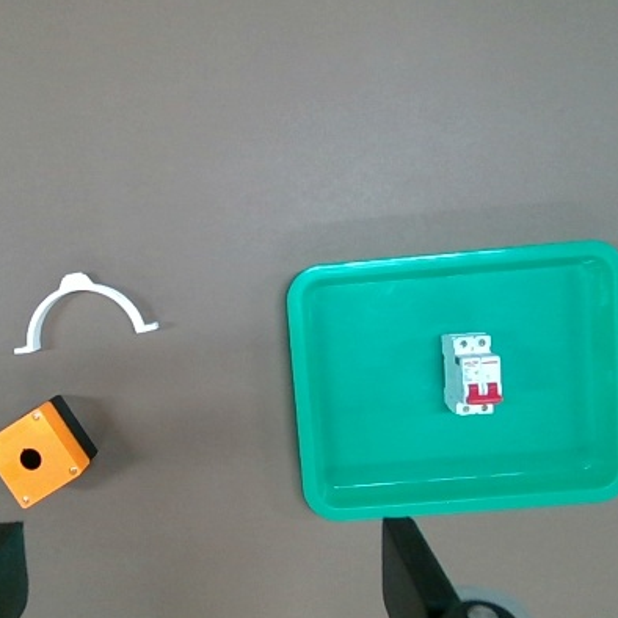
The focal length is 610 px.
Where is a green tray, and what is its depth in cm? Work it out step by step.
Pixel: (311, 386)
Opposite edges: (454, 255), (475, 509)
Apparent size = √((475 - 454)² + (509 - 255)²) = 255 px
Actual size ≈ 26.1 cm
Distance = focal length × actual size / apparent size = 610 × 26.1 / 255 = 62.4 cm
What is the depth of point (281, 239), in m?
0.624
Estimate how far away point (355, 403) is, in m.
0.636
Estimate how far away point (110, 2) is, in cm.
60.8
